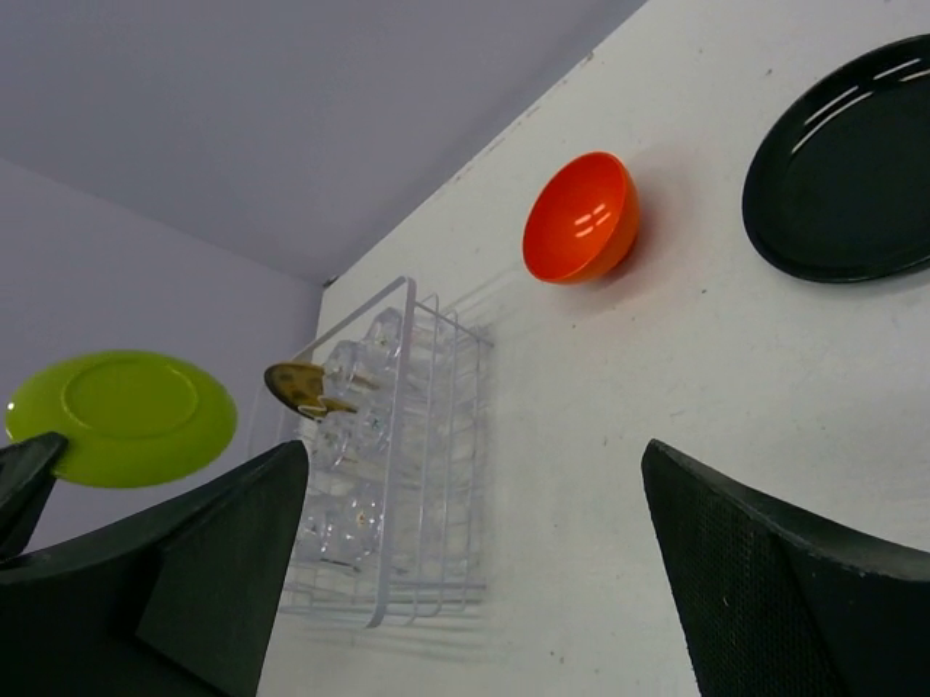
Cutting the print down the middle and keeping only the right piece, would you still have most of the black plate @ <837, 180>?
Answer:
yes
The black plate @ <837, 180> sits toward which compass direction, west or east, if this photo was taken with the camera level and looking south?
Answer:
west
